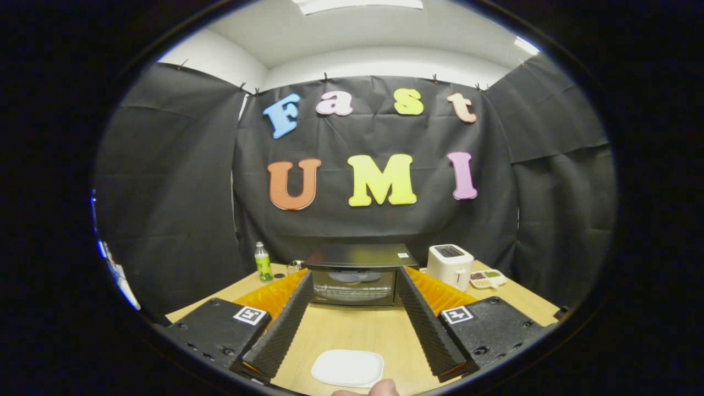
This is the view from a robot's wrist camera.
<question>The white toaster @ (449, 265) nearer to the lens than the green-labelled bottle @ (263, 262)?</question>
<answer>Yes</answer>
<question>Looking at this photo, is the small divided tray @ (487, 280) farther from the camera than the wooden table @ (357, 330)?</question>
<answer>Yes</answer>
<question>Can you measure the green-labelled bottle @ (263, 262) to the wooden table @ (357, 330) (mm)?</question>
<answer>Around 460 mm, point to point.</answer>
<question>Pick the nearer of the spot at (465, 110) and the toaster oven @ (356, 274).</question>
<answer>It's the toaster oven @ (356, 274).</answer>
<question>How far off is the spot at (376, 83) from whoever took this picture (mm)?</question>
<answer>Its depth is about 914 mm.</answer>
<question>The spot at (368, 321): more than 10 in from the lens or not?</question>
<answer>Yes</answer>
